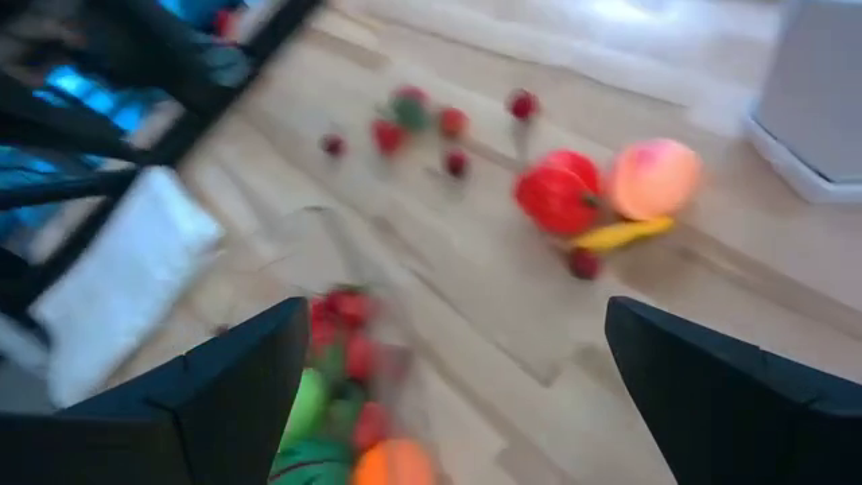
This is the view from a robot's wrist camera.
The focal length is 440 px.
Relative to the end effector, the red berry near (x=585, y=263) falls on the right.
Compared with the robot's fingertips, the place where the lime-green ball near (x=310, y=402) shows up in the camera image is lower.
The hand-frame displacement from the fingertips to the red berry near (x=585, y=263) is 9.6 cm right, 6.6 cm down and 18.0 cm forward.
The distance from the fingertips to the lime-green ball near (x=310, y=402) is 25.3 cm.
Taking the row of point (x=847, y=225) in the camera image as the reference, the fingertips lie below it.
